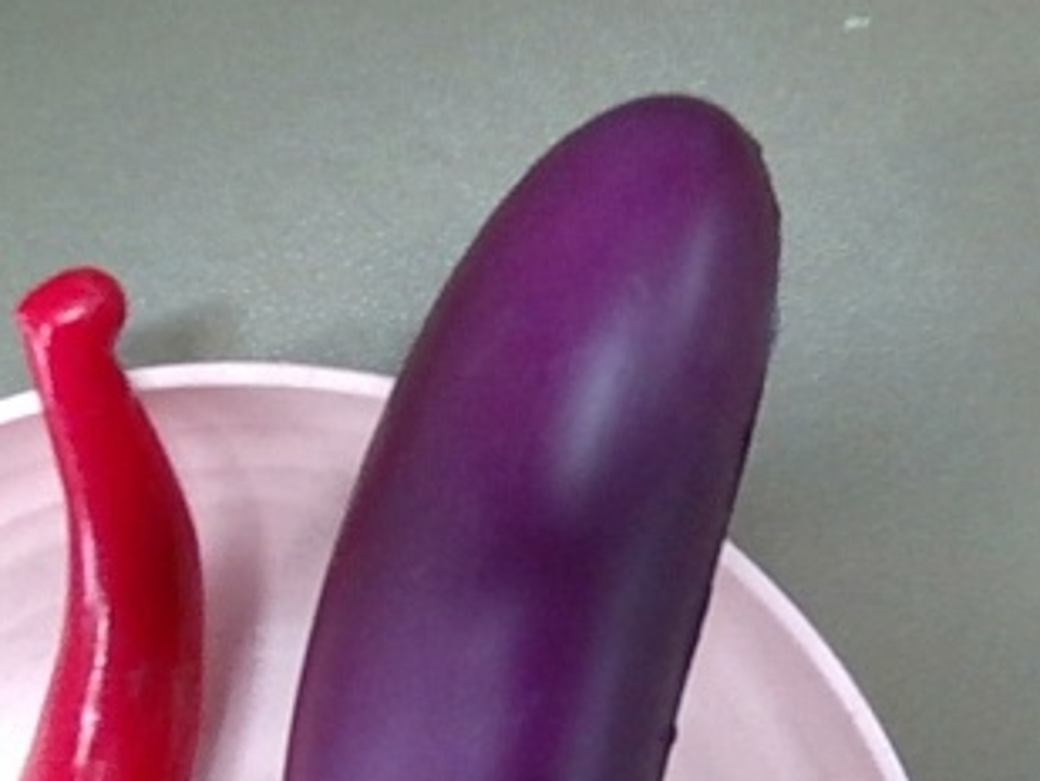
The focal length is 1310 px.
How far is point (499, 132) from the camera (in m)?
0.198
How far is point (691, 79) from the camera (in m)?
0.200
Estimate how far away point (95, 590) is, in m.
0.168
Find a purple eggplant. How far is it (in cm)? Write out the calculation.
Pixel: (540, 506)
Edge pixels: (307, 666), (669, 747)
Apparent size = sqrt((669 - 307)^2 + (747 - 666)^2) = 371 px
Real size ≈ 3.7 cm
Depth = focal length * real size / apparent size = 1310 * 3.7 / 371 = 13.1 cm
